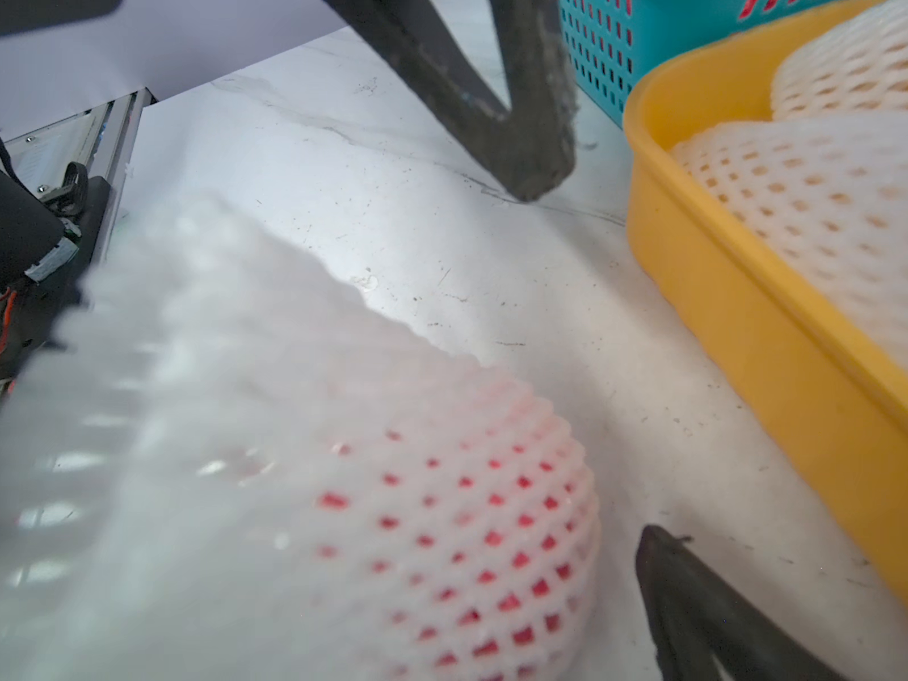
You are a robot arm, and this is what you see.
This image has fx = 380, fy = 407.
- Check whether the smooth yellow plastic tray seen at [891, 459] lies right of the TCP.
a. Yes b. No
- a
